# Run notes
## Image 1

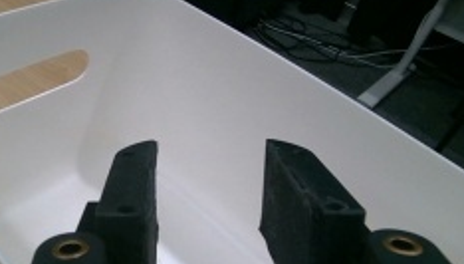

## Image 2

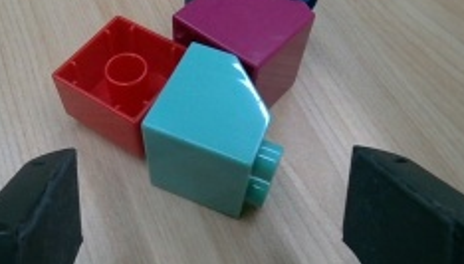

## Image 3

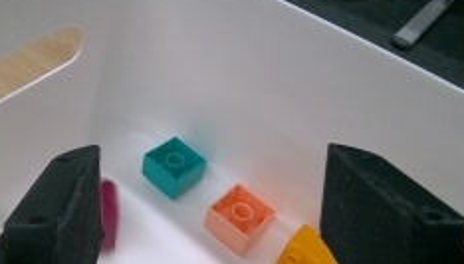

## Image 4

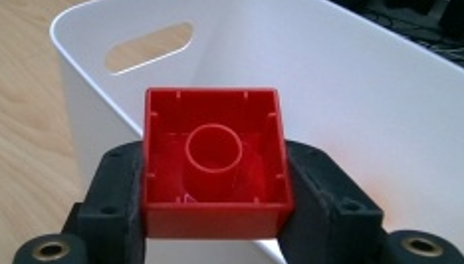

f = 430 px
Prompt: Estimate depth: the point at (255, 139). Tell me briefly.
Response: Looks like 0.112 m.

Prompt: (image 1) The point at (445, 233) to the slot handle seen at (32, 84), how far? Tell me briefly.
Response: The distance is about 0.360 m.

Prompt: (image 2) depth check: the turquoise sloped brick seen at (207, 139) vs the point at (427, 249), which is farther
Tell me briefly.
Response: My answer is the turquoise sloped brick seen at (207, 139).

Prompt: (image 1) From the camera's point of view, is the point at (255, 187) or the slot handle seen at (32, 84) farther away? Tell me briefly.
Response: the slot handle seen at (32, 84)

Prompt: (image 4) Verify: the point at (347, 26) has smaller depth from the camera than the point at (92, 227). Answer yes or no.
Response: no

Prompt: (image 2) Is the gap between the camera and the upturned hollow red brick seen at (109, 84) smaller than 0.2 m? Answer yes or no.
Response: yes

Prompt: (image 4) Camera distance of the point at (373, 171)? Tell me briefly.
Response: About 0.331 m.

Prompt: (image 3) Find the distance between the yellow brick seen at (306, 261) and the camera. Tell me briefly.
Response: Estimated at 0.248 m.

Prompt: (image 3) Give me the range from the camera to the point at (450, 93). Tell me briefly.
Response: Estimated at 0.186 m.

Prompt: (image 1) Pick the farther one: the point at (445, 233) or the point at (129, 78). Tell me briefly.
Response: The point at (129, 78) is the more distant one.

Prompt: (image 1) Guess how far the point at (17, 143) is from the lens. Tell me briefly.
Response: Approximately 0.267 m.

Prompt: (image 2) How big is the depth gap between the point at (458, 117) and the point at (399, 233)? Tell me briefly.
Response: It's 0.071 m deeper.

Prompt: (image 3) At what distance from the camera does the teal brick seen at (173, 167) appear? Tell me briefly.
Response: That's 0.284 m.

